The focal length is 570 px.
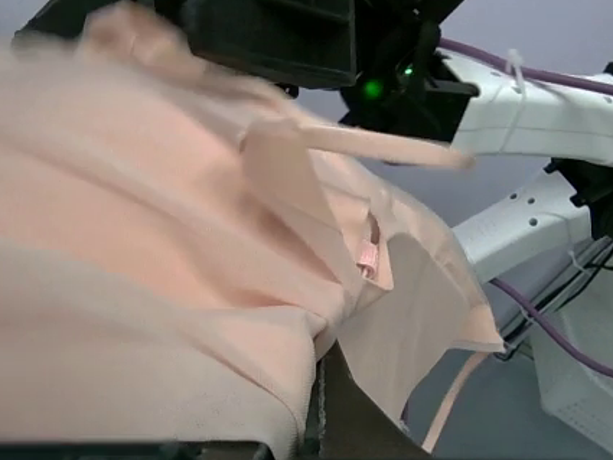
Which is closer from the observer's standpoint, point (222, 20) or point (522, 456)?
point (522, 456)

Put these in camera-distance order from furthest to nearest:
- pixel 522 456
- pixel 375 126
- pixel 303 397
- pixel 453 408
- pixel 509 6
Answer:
1. pixel 453 408
2. pixel 509 6
3. pixel 375 126
4. pixel 303 397
5. pixel 522 456

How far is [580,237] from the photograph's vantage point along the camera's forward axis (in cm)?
48.6

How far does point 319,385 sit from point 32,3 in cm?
86.2

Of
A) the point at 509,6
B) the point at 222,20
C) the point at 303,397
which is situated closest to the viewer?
the point at 303,397

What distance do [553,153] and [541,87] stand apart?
5.6 cm

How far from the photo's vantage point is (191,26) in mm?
166

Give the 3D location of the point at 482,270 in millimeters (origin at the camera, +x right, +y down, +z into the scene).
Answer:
(157, 36, 496)

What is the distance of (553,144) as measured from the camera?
41.4cm

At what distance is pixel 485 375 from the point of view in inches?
30.65

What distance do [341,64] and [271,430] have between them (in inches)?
6.56

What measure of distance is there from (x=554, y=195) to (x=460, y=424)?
0.333 metres

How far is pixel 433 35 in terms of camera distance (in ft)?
1.093

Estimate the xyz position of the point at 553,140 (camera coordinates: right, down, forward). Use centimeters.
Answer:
(18.1, -6.5, 41.1)

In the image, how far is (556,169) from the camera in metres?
0.498

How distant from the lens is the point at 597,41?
633mm

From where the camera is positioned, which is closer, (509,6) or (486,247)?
(486,247)

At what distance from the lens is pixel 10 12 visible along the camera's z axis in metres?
0.818

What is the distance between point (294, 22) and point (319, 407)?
156mm

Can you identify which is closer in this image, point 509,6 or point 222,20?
point 222,20

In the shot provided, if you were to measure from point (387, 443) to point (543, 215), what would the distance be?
45.2 centimetres

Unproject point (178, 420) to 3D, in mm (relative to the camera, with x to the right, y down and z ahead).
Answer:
(-19, 28, 81)

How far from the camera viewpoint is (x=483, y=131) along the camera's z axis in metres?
0.383
